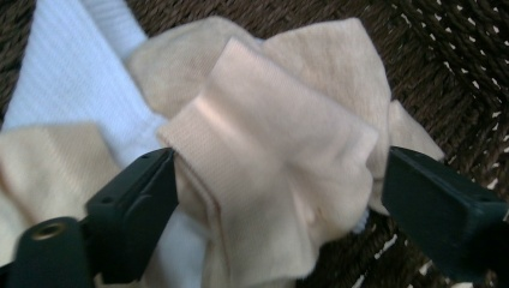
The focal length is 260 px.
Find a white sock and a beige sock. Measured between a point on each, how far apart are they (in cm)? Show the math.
White sock: pixel (75, 87), depth ≈ 10.3 cm
Beige sock: pixel (171, 64), depth ≈ 11.2 cm
Offset across the image ≈ 3.8 cm
Depth offset = 11.2 − 10.3 = 0.9 cm
Distance = √(offset across the image² + depth offset²) = √(3.8² + 0.9²) = 3.9 cm
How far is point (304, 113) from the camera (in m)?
0.093
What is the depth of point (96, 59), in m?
0.105
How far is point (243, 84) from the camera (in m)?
0.098
